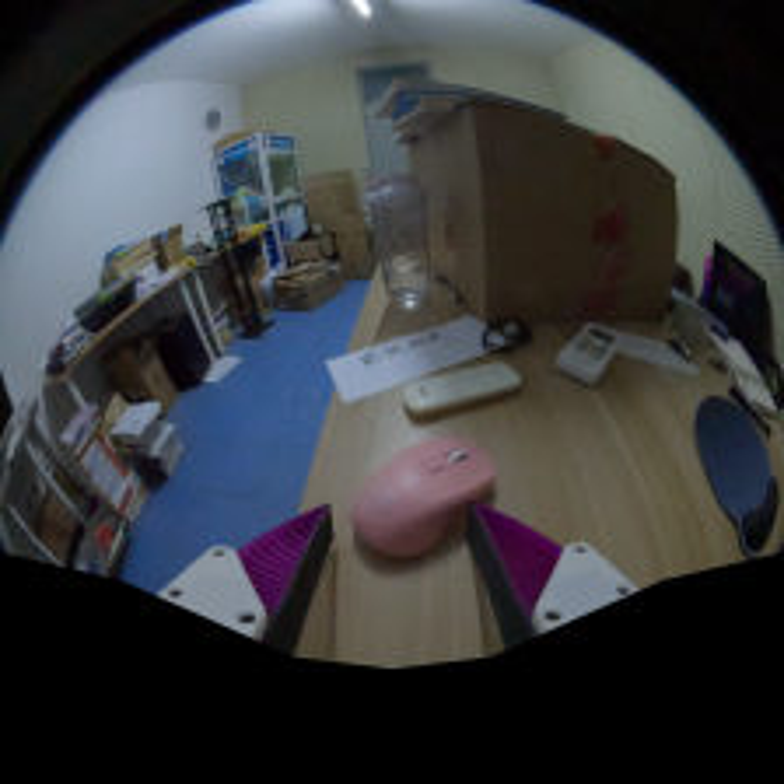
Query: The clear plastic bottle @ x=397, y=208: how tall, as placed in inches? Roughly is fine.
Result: It's 8 inches tall.
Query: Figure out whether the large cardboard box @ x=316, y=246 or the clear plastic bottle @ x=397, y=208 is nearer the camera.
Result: The closer one is the clear plastic bottle.
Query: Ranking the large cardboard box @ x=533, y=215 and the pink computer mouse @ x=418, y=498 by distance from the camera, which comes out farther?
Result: Farther: the large cardboard box
